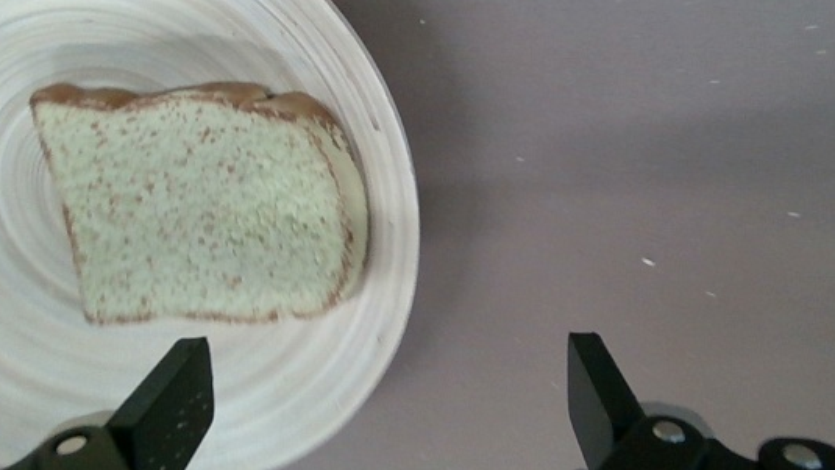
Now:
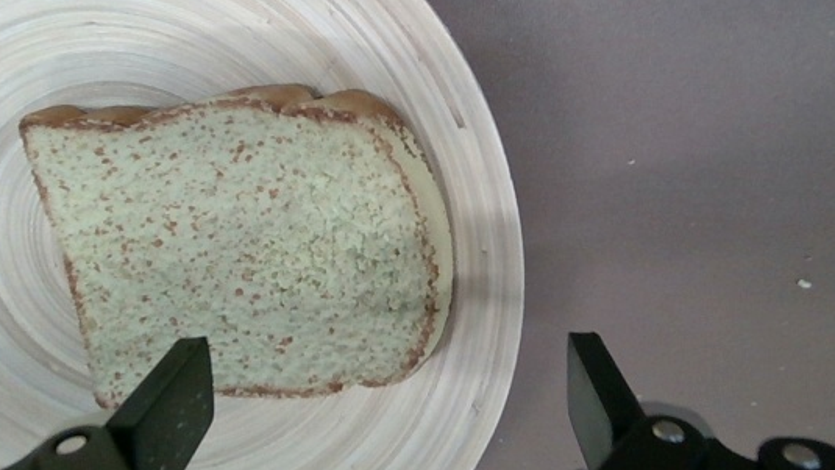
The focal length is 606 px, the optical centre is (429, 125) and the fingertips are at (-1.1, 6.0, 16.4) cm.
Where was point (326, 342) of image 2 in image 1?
[267, 283]
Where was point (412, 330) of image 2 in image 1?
[332, 278]
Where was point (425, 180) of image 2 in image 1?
[347, 167]
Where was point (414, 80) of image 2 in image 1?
[343, 90]
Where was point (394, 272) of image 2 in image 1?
[319, 234]
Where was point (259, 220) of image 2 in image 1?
[219, 188]
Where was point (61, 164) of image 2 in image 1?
[63, 133]
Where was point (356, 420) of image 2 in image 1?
[290, 343]
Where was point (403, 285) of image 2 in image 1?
[325, 245]
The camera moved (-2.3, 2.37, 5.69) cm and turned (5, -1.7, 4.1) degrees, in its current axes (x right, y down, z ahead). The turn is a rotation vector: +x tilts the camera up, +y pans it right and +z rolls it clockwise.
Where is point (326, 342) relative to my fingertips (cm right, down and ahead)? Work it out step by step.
Match in image 1: (267, 283)
Lens distortion: small
With the camera's turn undone = (267, 283) rotated by (-5, 1.7, -4.1) degrees = (296, 350)
Shift in x = 296 - 326 = -30 px
Pixels from centre = 296 - 429 = -133 px
Depth = (focal length * move right - pixels from centre * move ahead) / shift = (606 * (-2.3) - (-133) * 5.69) / (-30) = (-1393.8 - (-756.77)) / (-30) = -637.03 / (-30) = 21.2 cm
Right of the camera = (x - centre x) * depth / focal length = (326 - 429) * 21.2 / 606 = -3.6 cm
Down from the camera = (y - centre y) * depth / focal length = (342 - 125) * 21.2 / 606 = 7.6 cm
From the fingertips = (right, down, depth) - fingertips = (-3.6, 7.6, 21.2) - (-1.1, 6.0, 16.4) = (-2.5, 1.6, 4.8) cm
Between the fingers? no
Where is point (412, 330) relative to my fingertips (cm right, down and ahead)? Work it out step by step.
Match in image 1: (332, 278)
Lens distortion: small
With the camera's turn undone = (332, 278) rotated by (-5, 1.7, -4.1) degrees = (361, 341)
Shift in x = 361 - 412 = -51 px
Pixels from centre = 361 - 429 = -68 px
Depth = (focal length * move right - pixels from centre * move ahead) / shift = (606 * (-2.3) - (-68) * 5.69) / (-51) = (-1393.8 - (-386.92)) / (-51) = -1006.88 / (-51) = 19.7 cm
Right of the camera = (x - centre x) * depth / focal length = (412 - 429) * 19.7 / 606 = -0.6 cm
Down from the camera = (y - centre y) * depth / focal length = (330 - 125) * 19.7 / 606 = 6.7 cm
From the fingertips = (right, down, depth) - fingertips = (-0.6, 6.7, 19.7) - (-1.1, 6.0, 16.4) = (0.5, 0.7, 3.3) cm
Between the fingers? no
